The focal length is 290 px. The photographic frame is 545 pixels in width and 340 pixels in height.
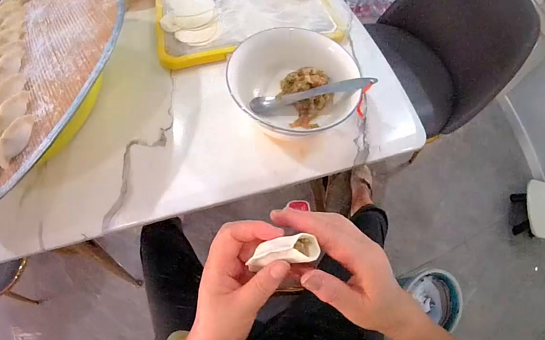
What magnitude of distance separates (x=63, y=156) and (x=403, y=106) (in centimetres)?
51.2

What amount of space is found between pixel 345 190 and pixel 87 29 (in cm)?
105.2

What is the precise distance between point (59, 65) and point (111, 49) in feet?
0.213

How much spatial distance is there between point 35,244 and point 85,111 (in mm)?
210

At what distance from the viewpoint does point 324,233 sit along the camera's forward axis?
0.228m

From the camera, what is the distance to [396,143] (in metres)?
0.389

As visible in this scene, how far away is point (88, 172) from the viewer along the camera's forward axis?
0.341m

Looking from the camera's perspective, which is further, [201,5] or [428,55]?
[428,55]

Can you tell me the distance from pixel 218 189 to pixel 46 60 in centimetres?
26.5

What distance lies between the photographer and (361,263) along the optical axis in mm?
216

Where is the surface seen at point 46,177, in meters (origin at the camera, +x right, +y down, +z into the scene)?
(-0.325, 0.005, 0.331)

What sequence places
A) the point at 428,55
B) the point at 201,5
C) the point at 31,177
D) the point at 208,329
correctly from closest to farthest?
the point at 208,329 < the point at 31,177 < the point at 201,5 < the point at 428,55

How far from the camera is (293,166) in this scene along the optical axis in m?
0.360

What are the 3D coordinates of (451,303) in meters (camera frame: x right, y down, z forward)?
(0.615, 0.431, 0.779)

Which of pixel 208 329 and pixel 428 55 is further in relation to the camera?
pixel 428 55

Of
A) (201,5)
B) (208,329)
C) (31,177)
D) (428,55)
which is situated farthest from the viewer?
(428,55)

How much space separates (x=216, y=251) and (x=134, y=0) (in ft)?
1.672

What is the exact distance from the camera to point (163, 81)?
39.4 centimetres

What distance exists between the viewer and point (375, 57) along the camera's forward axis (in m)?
0.440

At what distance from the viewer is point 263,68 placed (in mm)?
360

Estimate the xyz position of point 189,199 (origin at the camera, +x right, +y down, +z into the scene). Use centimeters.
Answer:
(-9.9, 3.4, 34.0)

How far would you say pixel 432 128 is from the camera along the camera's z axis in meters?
0.788
